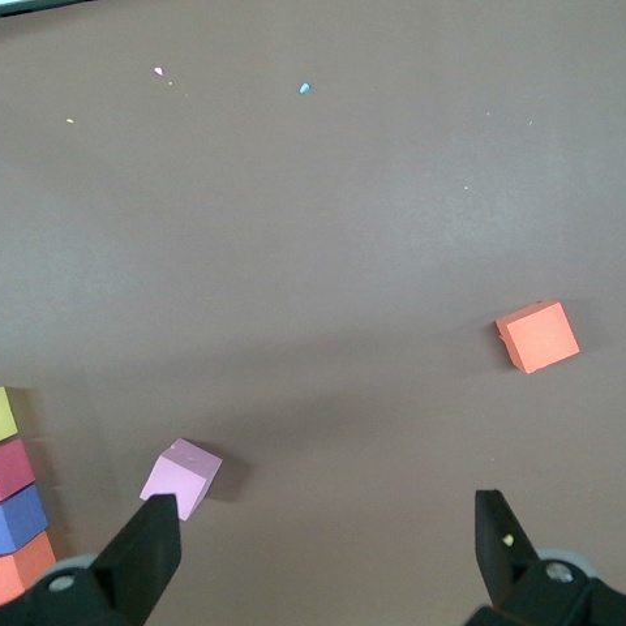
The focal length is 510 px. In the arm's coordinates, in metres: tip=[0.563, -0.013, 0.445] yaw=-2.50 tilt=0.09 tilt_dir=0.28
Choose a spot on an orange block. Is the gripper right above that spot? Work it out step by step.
Orange block: pixel (536, 333)
Going straight down, the gripper lands at: (381, 333)
Offset right in the image ≈ 0.168 m
Offset up in the image ≈ 0.006 m
Image right, in the arm's axes = (cos(yaw), sin(yaw)) = (cos(-2.50), sin(-2.50)) = (-0.801, -0.598)
Image up, in the arm's axes = (-sin(yaw), cos(yaw)) = (0.598, -0.801)
Move = offset right × image right + offset up × image up = 0.168 × (-0.801, -0.598) + 0.006 × (0.598, -0.801) = (-0.131, -0.105) m
New position = tip + move = (0.563, -0.013) + (-0.131, -0.105) = (0.432, -0.118) m
Distance to move = √((-0.131)² + (-0.105)²) = 0.168 m
Lined up (within 0.02 m)? 0.168 ≥ 0.02, so no
